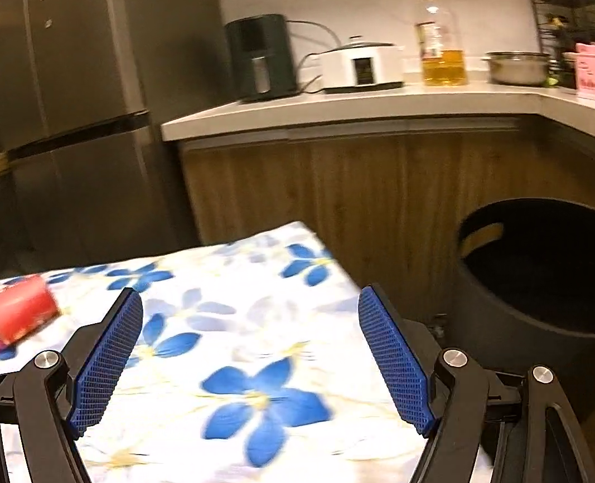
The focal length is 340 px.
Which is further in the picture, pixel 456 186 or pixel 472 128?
pixel 456 186

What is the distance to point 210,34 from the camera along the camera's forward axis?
1.080 m

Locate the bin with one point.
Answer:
(556, 289)

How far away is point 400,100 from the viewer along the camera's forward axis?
70.1cm

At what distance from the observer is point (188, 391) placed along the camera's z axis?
0.240 metres

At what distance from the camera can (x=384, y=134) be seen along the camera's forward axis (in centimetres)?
75.8

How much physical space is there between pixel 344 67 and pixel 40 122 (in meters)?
0.968

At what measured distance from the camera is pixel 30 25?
626 mm

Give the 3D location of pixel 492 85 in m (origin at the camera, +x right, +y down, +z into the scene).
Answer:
(0.630, -0.456, 0.851)

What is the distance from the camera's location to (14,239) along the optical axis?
1063 millimetres

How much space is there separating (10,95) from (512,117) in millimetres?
1527

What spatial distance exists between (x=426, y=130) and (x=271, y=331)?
62.7 centimetres

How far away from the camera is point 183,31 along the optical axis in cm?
90.1

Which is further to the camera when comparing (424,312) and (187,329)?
(424,312)

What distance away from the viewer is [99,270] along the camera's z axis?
17.58 inches

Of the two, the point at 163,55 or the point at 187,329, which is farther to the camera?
the point at 163,55

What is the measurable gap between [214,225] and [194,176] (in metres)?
0.157

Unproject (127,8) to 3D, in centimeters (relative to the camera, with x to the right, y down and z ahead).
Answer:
(-42.4, -59.7, 63.9)
